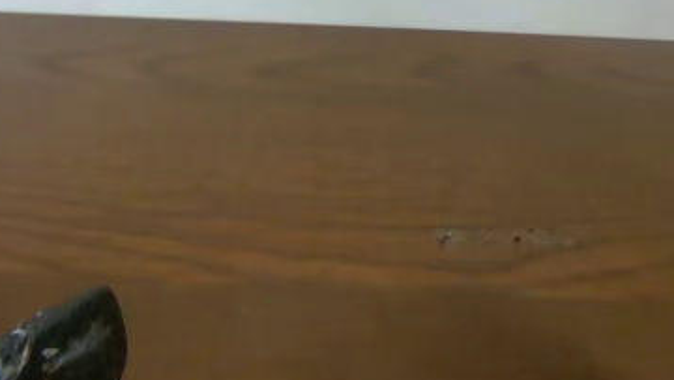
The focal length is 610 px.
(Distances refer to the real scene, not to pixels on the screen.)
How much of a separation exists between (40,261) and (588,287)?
0.298 metres

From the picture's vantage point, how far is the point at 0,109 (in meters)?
0.492

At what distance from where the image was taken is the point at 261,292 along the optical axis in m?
0.331

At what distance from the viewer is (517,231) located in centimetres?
35.6

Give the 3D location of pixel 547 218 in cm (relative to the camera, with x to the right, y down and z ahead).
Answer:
(13.0, 1.8, 36.3)

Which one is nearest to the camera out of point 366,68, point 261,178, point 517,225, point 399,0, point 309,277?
point 309,277

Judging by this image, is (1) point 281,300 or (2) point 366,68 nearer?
(1) point 281,300

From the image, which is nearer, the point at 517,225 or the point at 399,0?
the point at 517,225

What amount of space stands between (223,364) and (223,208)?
0.113 metres

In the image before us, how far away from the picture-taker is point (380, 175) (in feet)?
1.334

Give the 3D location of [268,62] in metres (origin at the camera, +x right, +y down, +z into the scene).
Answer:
(-0.059, -0.114, 0.545)

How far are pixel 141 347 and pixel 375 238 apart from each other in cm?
13.2

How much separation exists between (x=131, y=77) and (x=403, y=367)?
361 millimetres

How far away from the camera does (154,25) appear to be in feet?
2.019

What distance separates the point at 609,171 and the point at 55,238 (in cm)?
34.8

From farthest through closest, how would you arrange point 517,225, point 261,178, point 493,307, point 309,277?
point 261,178, point 517,225, point 309,277, point 493,307

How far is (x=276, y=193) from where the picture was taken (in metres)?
0.395

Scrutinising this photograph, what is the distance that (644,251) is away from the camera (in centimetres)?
33.7

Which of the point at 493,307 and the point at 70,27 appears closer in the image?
the point at 493,307

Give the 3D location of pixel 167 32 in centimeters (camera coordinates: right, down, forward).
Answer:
(-16.2, -15.4, 60.2)

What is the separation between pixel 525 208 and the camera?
1.223 feet

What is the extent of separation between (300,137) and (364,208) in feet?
0.303

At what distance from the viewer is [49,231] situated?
0.378 m
